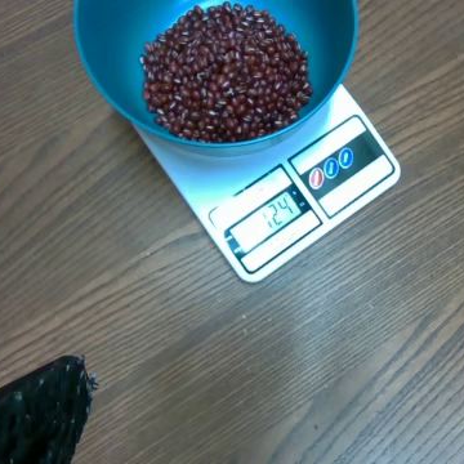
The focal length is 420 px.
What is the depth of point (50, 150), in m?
0.329
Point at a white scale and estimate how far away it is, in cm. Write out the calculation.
Location: (286, 205)
Edge pixels: (192, 209), (352, 98)
Apparent span = sqrt((352 - 192)**2 + (209 - 98)**2) = 195 px
Actual span ~ 15.1 cm
Depth = focal length * actual span / apparent span = 420 * 15.1 / 195 = 32.5 cm
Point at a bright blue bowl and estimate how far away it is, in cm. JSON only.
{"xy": [214, 71], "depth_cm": 28.9}
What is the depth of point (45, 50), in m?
0.343
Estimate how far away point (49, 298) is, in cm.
30.9
